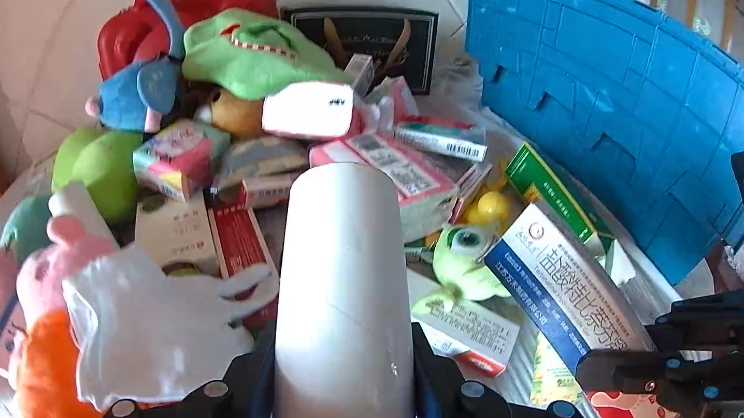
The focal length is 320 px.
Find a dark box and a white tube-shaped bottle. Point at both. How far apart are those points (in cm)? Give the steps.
Dark box: at (368, 37), depth ≈ 45.6 cm
White tube-shaped bottle: at (342, 302), depth ≈ 8.5 cm
Gap across the image ≈ 37.7 cm
Depth gap = 45.6 - 8.5 = 37.1 cm
Straight-line distance = √(gap across the image² + depth gap²) = √(37.7² + 37.1²) = 52.9 cm
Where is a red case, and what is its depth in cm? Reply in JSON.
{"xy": [186, 17], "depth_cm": 31.1}
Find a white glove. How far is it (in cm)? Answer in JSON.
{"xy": [145, 327], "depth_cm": 14.2}
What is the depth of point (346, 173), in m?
0.11
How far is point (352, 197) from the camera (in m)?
0.10
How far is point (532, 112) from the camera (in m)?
0.40
